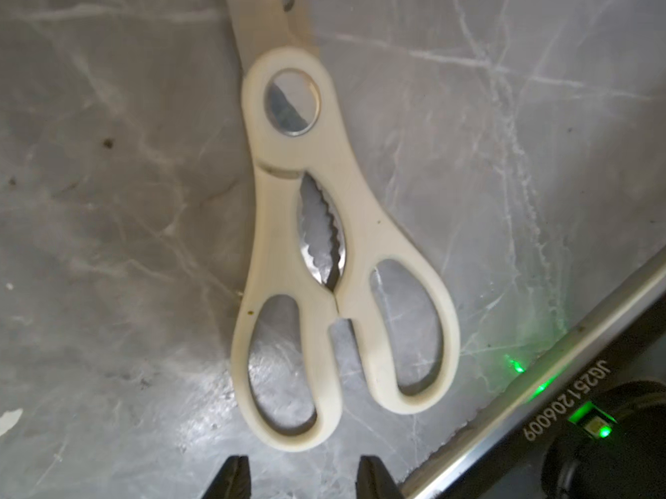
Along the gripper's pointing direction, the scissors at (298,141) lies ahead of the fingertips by 0.04 meters.
